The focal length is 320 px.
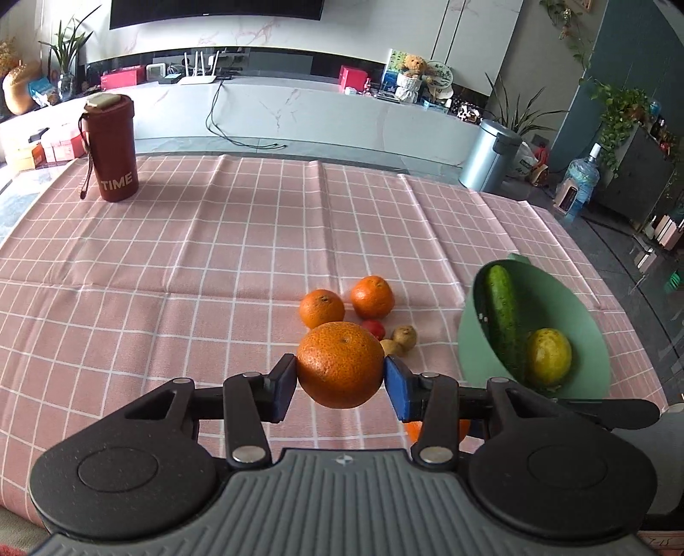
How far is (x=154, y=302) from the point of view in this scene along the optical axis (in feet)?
0.951

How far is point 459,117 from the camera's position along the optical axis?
1625 millimetres

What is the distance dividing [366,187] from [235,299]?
1.046ft

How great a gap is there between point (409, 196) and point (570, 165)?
7.379ft

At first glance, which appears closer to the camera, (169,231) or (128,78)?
(169,231)

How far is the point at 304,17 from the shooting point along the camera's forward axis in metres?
1.183

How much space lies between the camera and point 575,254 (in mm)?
567

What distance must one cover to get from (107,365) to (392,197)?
1.564 ft

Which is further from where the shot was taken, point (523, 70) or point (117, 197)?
point (523, 70)

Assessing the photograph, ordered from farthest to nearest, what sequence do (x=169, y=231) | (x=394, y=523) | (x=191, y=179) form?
1. (x=191, y=179)
2. (x=169, y=231)
3. (x=394, y=523)

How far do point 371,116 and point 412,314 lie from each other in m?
1.511

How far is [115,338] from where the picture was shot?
25.1 cm

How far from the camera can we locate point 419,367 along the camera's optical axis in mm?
306

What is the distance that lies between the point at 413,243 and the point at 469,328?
0.204 metres

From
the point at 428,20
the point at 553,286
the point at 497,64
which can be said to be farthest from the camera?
the point at 497,64

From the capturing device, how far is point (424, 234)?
47.1 cm

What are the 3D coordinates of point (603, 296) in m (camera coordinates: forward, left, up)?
(0.485, -0.522, -0.022)

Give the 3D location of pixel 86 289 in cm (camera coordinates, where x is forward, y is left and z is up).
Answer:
(27.5, 29.1, -0.5)

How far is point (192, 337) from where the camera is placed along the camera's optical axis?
275 mm

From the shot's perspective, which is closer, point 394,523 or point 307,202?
point 394,523

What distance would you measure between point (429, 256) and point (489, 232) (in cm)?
17.6

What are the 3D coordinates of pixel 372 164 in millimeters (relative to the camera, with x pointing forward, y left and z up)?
(1552, -149, 624)

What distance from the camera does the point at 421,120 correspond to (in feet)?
5.175
